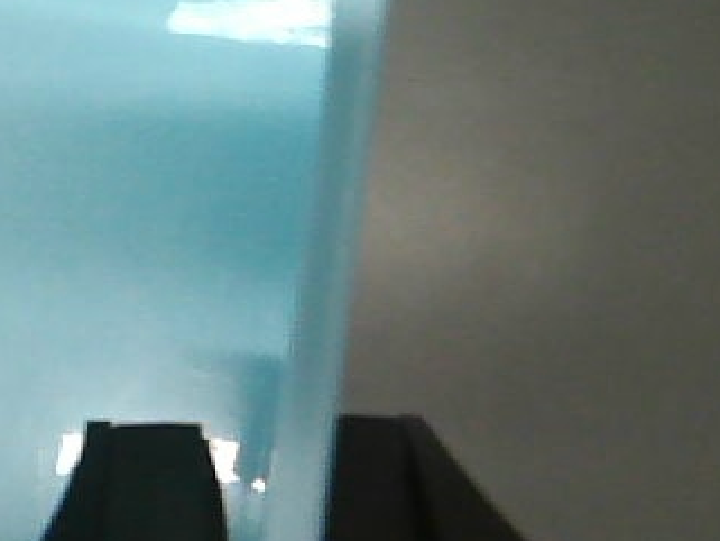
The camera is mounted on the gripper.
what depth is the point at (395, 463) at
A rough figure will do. 10 cm
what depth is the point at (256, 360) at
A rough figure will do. 19 cm
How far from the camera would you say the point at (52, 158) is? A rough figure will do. 20 cm
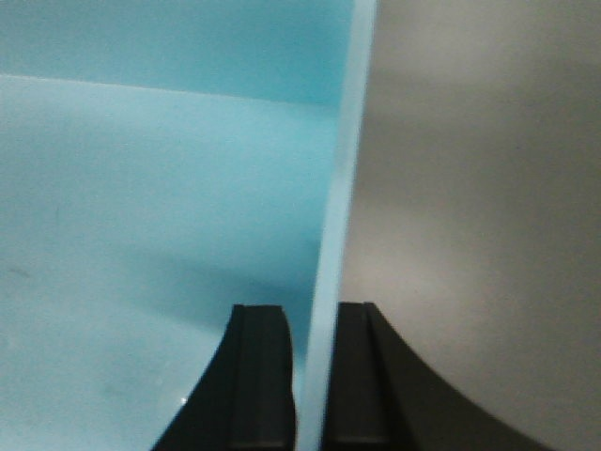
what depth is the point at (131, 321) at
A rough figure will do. 20 cm
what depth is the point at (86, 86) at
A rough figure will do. 21 cm
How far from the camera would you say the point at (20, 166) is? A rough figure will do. 21 cm
